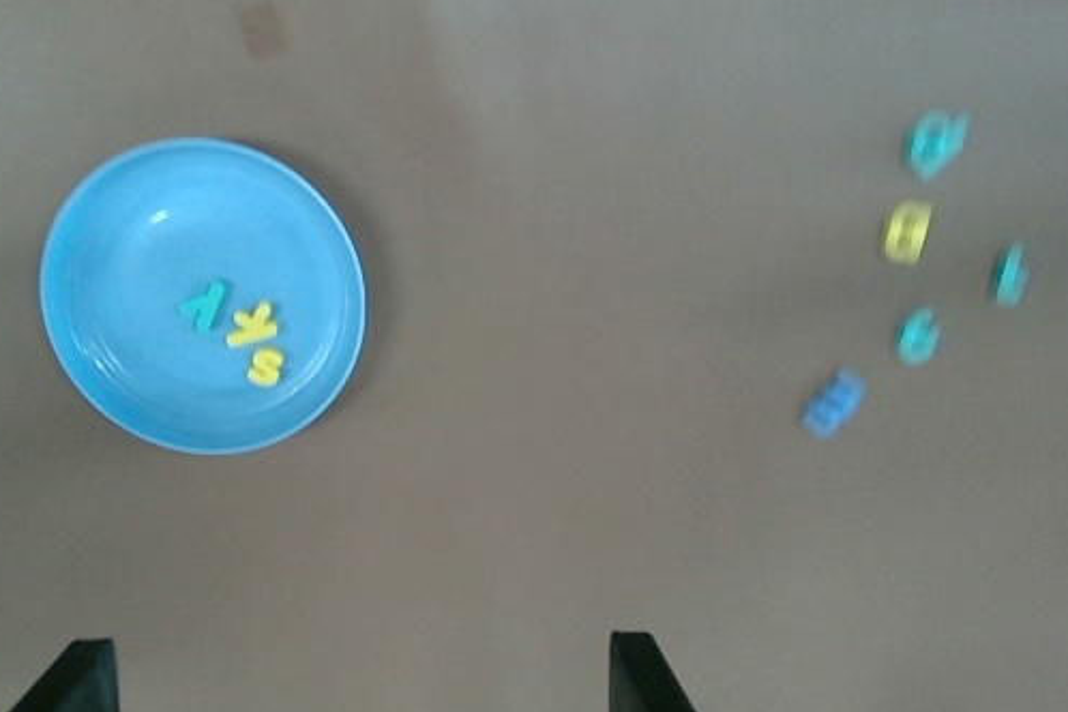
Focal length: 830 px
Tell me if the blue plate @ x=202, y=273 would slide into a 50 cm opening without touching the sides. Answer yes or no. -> Yes
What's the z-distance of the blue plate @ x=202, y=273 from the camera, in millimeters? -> ~520 mm
